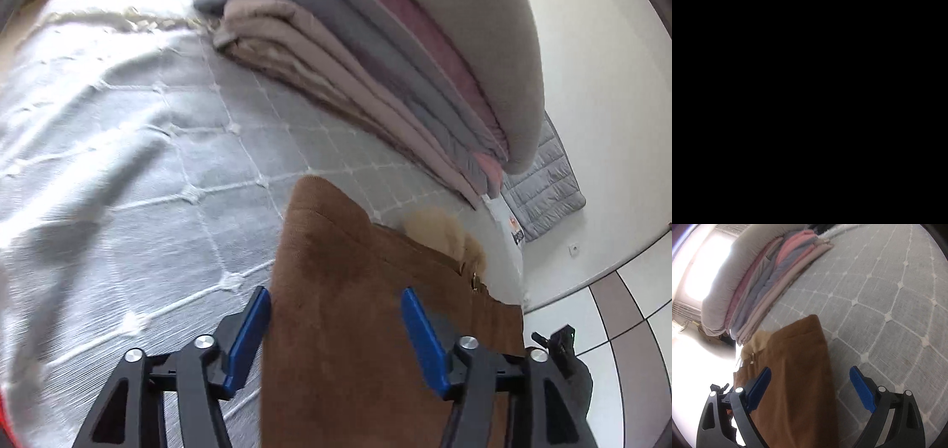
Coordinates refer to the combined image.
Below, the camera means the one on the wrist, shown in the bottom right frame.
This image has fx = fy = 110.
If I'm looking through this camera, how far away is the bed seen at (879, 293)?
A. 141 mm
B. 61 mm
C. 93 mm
A.
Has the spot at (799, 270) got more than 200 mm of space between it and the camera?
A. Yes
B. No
A.
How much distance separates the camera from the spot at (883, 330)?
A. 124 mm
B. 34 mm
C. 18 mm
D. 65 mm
A.
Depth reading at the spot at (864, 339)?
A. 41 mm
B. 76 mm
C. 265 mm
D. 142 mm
D.
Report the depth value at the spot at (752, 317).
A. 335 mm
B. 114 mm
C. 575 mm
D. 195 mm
C.
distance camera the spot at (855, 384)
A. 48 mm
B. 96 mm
B.
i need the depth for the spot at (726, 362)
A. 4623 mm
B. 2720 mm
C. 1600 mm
C.
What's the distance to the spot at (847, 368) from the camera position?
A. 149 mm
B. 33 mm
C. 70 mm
A.
